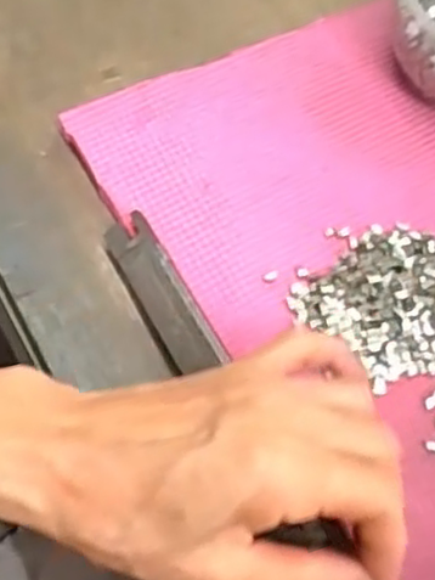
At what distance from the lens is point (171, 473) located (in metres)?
0.25

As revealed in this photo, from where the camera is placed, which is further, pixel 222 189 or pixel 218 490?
pixel 222 189

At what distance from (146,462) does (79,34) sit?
0.845 ft

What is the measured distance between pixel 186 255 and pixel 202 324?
4.0 cm

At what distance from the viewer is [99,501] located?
25.5 centimetres

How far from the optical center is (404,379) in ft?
1.16

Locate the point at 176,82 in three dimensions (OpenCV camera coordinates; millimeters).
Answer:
(-20, -104, 406)

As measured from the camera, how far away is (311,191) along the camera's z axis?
1.276 feet

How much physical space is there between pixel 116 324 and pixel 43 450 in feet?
0.35

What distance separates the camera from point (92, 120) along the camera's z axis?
38.7 centimetres

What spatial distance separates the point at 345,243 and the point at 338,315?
38mm

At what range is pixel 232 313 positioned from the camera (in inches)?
14.07

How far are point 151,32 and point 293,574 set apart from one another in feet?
0.94

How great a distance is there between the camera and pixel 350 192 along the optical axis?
390 millimetres

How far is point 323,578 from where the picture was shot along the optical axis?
274 millimetres

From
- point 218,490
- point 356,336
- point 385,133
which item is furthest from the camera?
point 385,133

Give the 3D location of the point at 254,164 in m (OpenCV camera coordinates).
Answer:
(0.018, -0.060, 0.392)

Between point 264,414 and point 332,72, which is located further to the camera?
point 332,72

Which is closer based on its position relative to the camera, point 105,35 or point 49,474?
point 49,474

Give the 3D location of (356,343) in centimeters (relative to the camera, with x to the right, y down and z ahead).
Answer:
(6.0, 2.3, 35.5)

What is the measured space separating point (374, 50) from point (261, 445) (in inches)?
10.12

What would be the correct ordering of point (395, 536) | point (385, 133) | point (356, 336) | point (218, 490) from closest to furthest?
point (218, 490) → point (395, 536) → point (356, 336) → point (385, 133)

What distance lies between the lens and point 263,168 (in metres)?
0.39
